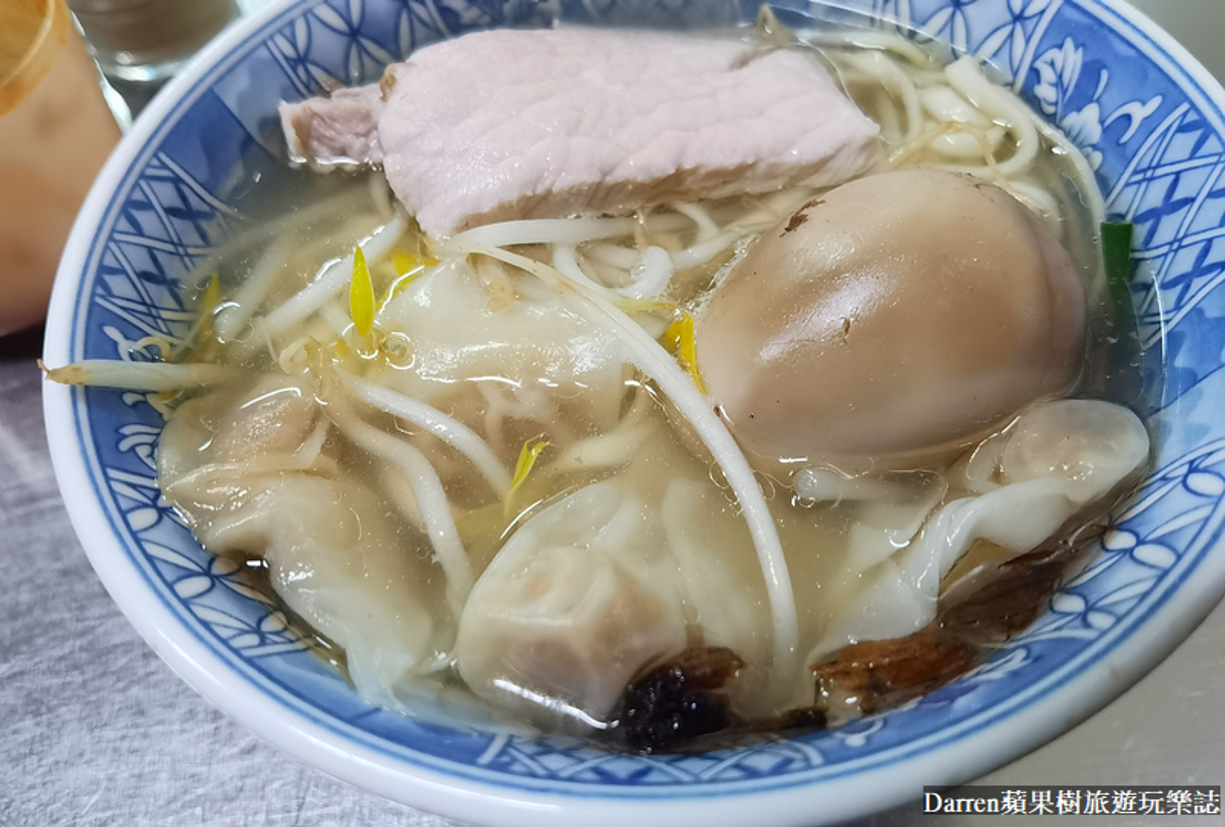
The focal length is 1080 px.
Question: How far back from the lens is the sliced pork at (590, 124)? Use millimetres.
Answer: 167 millimeters

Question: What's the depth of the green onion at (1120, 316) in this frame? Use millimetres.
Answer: 151 millimeters

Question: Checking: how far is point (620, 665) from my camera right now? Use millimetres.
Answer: 122 millimeters

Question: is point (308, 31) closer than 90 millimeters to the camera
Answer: no

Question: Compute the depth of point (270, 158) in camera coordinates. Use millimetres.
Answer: 176 millimeters

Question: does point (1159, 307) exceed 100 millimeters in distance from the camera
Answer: yes

